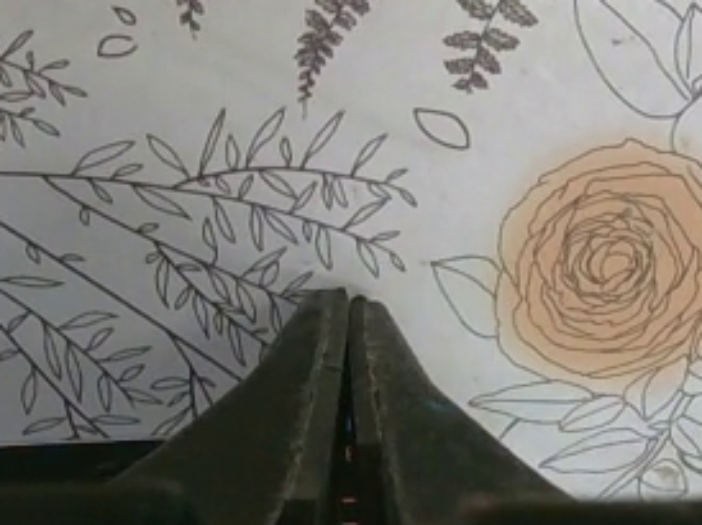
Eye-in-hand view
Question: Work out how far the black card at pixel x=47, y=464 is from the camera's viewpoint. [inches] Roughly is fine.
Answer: 6 inches

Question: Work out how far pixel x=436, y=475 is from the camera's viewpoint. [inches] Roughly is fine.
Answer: 3 inches

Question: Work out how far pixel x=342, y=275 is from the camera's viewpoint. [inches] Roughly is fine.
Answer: 6 inches

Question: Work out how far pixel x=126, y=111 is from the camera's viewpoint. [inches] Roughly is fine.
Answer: 5 inches

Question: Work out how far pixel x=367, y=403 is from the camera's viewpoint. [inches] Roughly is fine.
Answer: 4 inches

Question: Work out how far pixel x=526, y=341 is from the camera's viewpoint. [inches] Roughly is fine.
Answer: 6 inches

